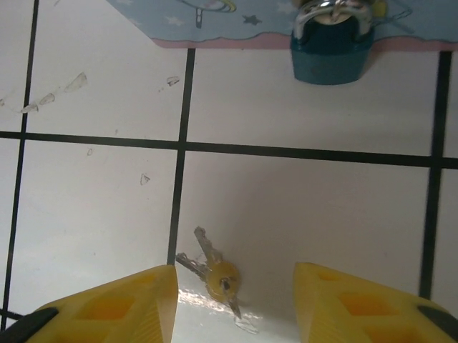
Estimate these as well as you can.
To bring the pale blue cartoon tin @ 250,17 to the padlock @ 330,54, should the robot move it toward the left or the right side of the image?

right

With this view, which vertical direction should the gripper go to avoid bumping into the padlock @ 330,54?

down

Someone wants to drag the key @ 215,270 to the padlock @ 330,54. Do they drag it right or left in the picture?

right

